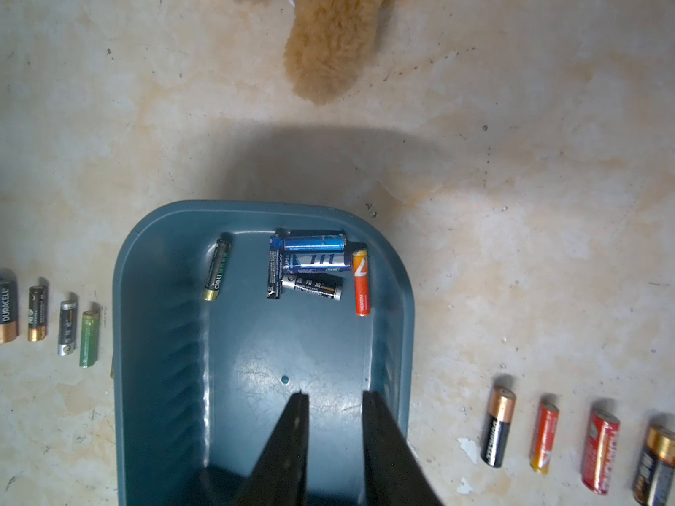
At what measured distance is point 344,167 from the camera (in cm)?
19.9

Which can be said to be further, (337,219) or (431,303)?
(431,303)

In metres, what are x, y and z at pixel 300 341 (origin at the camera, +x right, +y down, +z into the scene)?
(-0.028, 0.061, 0.211)

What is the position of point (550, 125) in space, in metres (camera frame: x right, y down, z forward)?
(0.136, -0.076, 0.189)

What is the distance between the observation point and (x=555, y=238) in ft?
0.641

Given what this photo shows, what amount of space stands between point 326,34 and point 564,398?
26.6 centimetres

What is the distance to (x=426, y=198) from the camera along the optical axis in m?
0.198

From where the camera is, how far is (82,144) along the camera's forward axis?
211mm

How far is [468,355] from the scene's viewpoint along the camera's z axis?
0.678 feet

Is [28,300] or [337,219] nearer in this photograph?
[337,219]

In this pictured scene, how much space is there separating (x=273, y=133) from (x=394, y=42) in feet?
0.321

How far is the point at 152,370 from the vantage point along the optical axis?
0.569 feet

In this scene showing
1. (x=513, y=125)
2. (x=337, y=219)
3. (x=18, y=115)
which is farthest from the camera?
(x=18, y=115)

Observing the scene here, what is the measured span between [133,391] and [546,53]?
31.7 cm

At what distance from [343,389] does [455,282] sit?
0.109 metres

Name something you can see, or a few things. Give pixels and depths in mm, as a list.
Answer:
- storage box (154, 307): 172 mm

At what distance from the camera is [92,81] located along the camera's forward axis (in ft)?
0.673

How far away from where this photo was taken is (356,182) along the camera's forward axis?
0.200 metres
